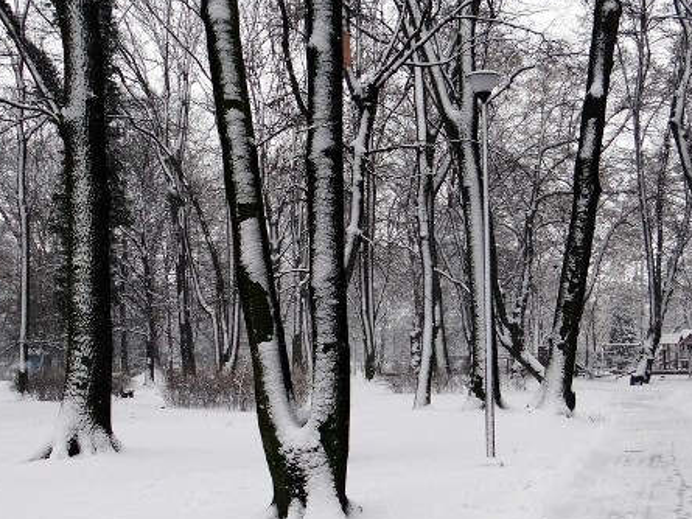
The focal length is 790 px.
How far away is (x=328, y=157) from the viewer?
6.34 m

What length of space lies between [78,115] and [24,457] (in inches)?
168

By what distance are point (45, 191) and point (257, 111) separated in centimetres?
2160

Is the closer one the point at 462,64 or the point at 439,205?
the point at 462,64

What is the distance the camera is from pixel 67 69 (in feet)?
34.2

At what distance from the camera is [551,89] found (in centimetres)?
2755

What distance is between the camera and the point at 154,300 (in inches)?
1321

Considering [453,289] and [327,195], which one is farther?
[453,289]

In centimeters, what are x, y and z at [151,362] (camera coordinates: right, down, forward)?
(-721, 387, 3191)

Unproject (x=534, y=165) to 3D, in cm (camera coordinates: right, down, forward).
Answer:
(677, -337, 2783)

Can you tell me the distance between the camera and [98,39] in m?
10.5

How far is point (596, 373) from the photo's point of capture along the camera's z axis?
107 ft

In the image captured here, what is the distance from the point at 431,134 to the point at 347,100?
2.37 m

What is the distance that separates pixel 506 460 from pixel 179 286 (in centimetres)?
2120

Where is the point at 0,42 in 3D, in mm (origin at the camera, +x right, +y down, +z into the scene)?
(-8144, -5226, 20144)

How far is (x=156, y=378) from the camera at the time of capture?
34.9 meters

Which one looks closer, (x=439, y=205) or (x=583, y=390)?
(x=583, y=390)

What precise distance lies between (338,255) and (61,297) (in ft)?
76.8

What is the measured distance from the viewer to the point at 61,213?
2848 cm

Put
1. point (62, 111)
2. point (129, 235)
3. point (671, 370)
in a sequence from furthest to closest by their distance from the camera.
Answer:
point (671, 370) → point (129, 235) → point (62, 111)

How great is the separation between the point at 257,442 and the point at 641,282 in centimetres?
4012

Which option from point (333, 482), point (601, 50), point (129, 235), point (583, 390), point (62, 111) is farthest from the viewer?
point (129, 235)

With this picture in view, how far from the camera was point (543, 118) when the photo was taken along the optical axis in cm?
2708
